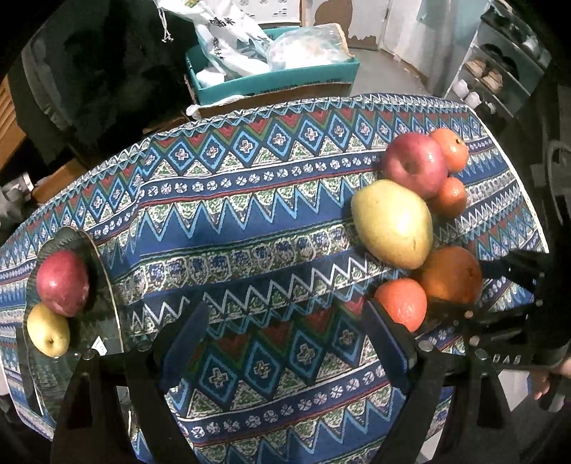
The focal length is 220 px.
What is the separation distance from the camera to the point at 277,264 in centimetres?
18.2

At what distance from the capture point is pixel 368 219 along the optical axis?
0.158 metres

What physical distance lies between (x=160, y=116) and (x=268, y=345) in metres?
0.738

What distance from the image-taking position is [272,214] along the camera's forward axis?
0.199 meters

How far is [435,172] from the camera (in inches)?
6.30

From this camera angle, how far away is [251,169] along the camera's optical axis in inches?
8.35

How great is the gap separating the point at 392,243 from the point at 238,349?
5.44 inches

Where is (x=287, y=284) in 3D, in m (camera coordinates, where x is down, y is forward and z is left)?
(0.036, 0.177, -0.003)

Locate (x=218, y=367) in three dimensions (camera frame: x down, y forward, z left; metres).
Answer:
(0.094, 0.137, 0.049)

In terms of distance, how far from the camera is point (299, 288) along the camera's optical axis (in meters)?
0.177

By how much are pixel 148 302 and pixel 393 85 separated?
4.773 feet

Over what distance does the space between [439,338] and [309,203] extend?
190 millimetres

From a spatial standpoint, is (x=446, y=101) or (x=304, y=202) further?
(x=446, y=101)

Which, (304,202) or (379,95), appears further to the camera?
(379,95)

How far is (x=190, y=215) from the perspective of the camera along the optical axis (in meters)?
0.181

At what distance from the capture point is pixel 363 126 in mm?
231

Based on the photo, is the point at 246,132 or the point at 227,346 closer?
the point at 227,346

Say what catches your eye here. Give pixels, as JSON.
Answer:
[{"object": "red apple", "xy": [63, 281]}, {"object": "dark glass plate", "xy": [104, 285]}, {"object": "small yellow pear", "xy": [48, 334]}]
